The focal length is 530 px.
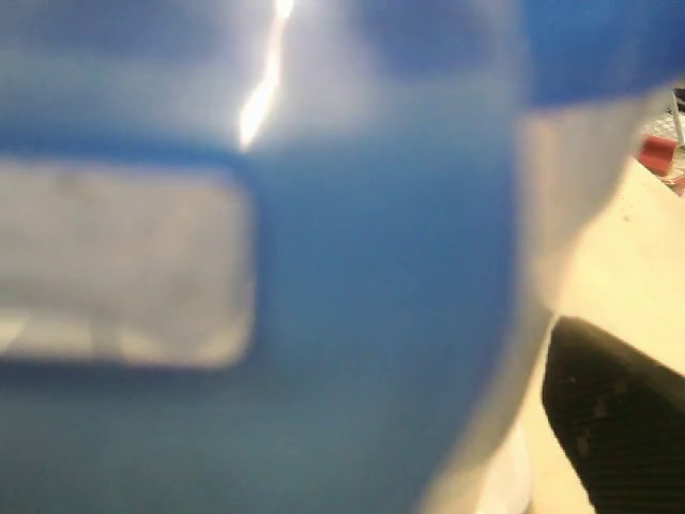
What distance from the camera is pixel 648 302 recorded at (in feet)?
0.923

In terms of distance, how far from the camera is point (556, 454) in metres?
0.191

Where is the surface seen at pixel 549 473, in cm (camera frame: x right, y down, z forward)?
(7.2, 8.3, 18.4)

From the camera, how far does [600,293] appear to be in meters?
0.287

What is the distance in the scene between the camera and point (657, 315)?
0.892ft

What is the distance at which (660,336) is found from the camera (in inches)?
10.07

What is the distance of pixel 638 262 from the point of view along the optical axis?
0.316 m

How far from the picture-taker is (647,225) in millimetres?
358

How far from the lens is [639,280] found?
300mm

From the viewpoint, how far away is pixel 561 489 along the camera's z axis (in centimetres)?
17.9
